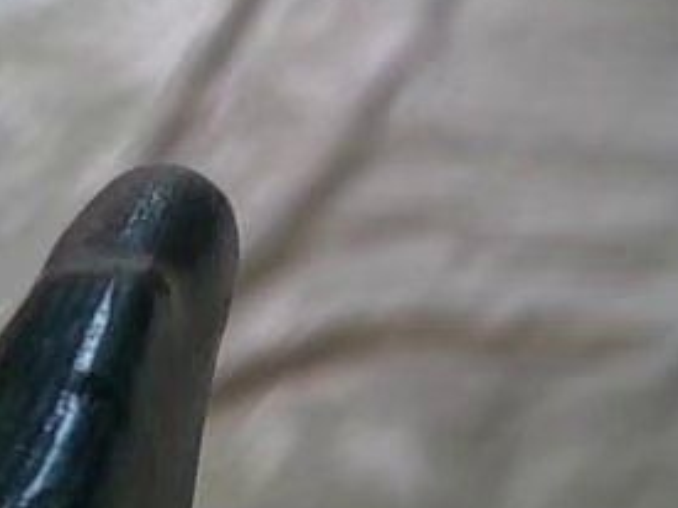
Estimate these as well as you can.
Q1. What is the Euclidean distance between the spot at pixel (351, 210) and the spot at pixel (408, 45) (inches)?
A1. 4.6

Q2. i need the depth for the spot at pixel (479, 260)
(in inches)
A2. 17.2

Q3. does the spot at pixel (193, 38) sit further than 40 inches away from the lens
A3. No.

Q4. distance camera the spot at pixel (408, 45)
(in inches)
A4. 20.1

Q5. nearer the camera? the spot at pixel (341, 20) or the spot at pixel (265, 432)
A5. spot at pixel (265, 432)

